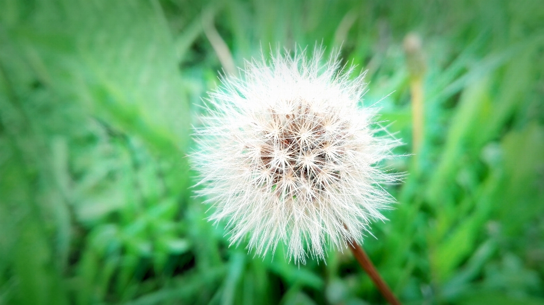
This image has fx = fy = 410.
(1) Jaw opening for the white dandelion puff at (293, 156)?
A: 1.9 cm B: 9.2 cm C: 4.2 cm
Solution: C
